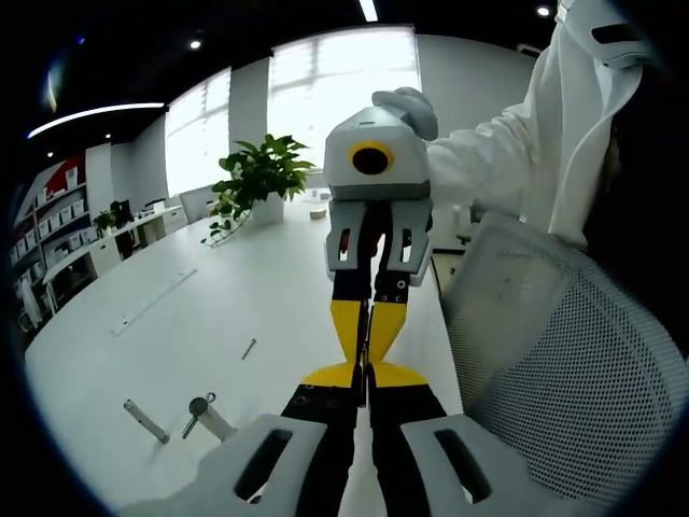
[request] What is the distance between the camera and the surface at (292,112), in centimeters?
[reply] Estimated at 216.4 cm.
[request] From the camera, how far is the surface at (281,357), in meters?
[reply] Maybe 0.255 m.
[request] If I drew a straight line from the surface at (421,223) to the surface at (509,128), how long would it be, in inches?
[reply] It comes to 9.1 in.
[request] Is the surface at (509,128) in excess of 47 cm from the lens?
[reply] no
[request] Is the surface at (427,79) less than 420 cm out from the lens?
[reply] yes
